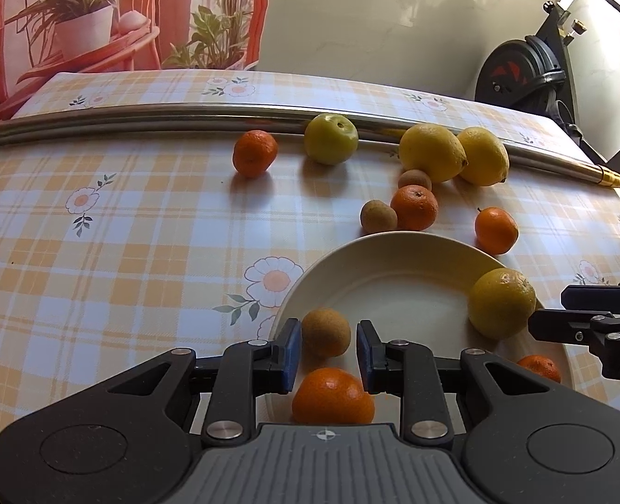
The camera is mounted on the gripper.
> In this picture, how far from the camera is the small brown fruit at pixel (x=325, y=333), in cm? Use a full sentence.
From where the picture was taken, the small brown fruit at pixel (x=325, y=333) is about 17.7 centimetres away.
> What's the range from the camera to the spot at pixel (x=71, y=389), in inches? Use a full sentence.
In camera coordinates, the spot at pixel (x=71, y=389) has a depth of 6.1 inches.
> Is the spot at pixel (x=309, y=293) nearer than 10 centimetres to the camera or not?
No
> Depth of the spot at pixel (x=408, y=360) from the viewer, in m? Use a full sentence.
The spot at pixel (x=408, y=360) has a depth from the camera of 0.092 metres.
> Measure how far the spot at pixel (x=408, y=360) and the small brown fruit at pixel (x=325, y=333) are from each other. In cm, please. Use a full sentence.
From the spot at pixel (x=408, y=360) to the small brown fruit at pixel (x=325, y=333) it is 8.7 centimetres.
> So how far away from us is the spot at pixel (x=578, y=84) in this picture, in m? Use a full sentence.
The range from the camera to the spot at pixel (x=578, y=84) is 0.950 metres.
